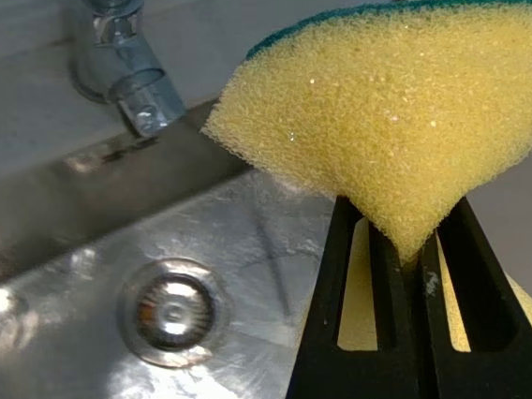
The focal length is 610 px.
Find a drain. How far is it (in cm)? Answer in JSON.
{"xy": [173, 303], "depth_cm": 62.4}
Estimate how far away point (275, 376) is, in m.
0.637
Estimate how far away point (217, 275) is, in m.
0.646
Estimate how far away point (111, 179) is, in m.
0.524
